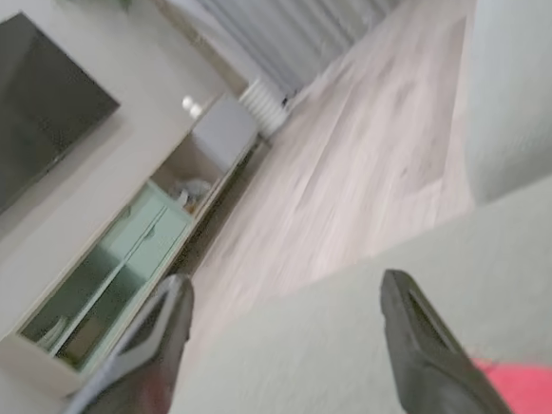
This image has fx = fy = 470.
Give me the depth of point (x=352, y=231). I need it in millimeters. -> 1373 millimeters
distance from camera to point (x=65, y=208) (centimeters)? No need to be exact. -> 239 centimeters
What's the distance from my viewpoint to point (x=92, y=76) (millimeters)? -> 2844 millimeters
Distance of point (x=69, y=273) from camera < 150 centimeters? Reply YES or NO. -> NO
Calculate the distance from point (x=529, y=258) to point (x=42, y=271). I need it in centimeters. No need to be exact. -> 231 centimeters
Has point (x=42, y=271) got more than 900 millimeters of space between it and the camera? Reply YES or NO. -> YES
